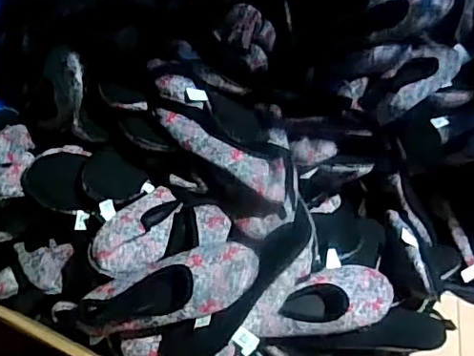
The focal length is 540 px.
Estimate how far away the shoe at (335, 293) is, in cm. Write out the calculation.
Opposite edges: (243, 324), (393, 296)
Physical span parallel to the image plane ≈ 20.7 cm
Span in the image = √((393 − 243)² + (324 − 296)²) = 153 px
Distance from the camera = focal length × physical span / span in the image = 540 × 20.7 / 153 = 73.1 cm
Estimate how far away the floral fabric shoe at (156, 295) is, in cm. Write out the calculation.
Opposite edges: (76, 322), (258, 261)
Physical span parallel to the image plane ≈ 25.3 cm
Span in the image = √((258 − 76)² + (322 − 261)²) = 192 px
Distance from the camera = focal length × physical span / span in the image = 540 × 25.3 / 192 = 71.2 cm
